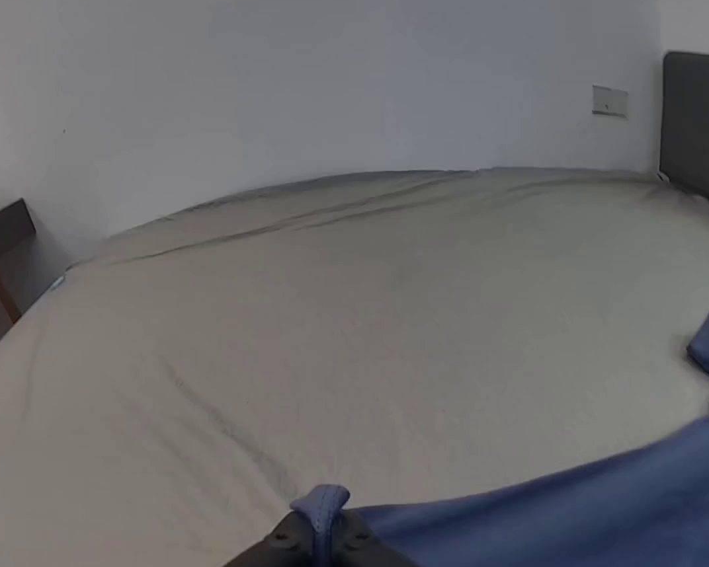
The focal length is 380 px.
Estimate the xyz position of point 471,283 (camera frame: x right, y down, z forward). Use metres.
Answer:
(0.162, -0.003, 0.510)

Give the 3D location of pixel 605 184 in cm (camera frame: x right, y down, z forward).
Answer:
(75.0, -32.6, 96.5)

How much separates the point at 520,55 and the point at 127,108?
3.803 feet

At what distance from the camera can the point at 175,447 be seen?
303 mm

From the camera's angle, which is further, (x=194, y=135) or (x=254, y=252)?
(x=194, y=135)

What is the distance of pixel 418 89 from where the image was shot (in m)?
1.001

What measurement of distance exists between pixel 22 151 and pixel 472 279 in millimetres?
1367

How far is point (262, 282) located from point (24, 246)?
3.742ft

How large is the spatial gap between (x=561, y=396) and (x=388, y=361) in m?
0.179

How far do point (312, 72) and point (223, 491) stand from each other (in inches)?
40.41

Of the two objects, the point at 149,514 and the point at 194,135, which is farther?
the point at 194,135

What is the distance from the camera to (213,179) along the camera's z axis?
1052 millimetres

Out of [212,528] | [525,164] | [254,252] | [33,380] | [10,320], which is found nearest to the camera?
[212,528]

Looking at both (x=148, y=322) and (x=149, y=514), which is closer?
(x=149, y=514)

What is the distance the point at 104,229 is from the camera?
1060 millimetres

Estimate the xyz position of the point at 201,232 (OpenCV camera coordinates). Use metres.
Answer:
(-0.363, -0.133, 0.855)

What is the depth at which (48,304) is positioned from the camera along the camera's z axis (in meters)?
0.668

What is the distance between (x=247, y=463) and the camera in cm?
28.3

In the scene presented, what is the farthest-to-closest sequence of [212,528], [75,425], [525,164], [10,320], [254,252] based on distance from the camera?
1. [525,164]
2. [10,320]
3. [254,252]
4. [75,425]
5. [212,528]

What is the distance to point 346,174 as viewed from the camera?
3.558 feet

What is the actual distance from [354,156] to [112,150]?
0.730 meters

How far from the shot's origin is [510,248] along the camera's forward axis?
0.598 meters

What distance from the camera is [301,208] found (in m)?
0.891
